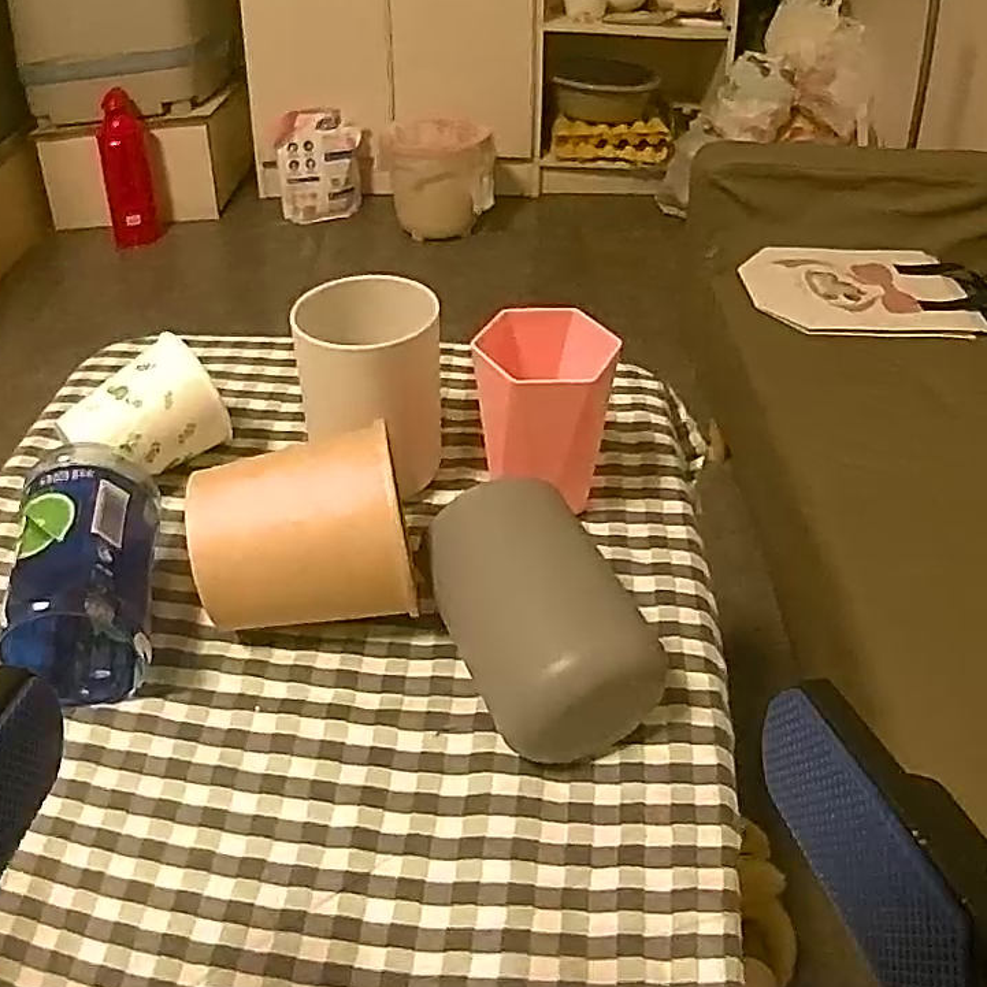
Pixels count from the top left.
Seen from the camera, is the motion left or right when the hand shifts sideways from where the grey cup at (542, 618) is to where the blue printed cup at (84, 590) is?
Left.

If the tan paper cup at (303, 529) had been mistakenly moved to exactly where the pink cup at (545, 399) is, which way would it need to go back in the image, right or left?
Left.

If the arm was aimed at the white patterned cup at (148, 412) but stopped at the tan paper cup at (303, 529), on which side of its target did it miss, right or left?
Right.

